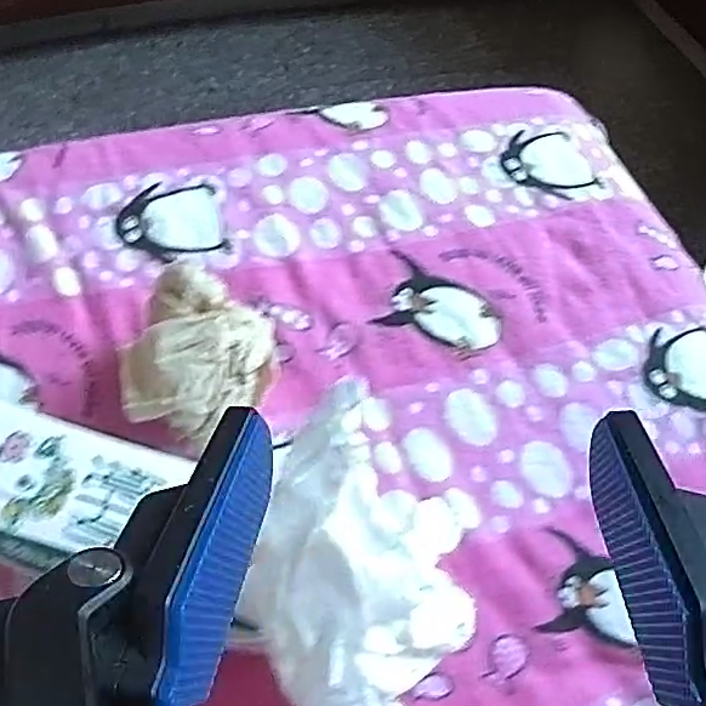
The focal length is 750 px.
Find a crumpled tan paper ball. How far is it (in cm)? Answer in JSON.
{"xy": [198, 363], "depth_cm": 24.1}
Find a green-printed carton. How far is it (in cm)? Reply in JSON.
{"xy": [40, 490], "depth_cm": 20.1}
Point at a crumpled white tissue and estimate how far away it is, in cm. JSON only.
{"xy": [362, 581], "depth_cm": 17.9}
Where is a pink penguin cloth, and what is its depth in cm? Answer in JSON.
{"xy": [440, 211], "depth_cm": 35.8}
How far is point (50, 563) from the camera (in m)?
0.189
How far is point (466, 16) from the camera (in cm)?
148.7
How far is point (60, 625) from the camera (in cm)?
6.6
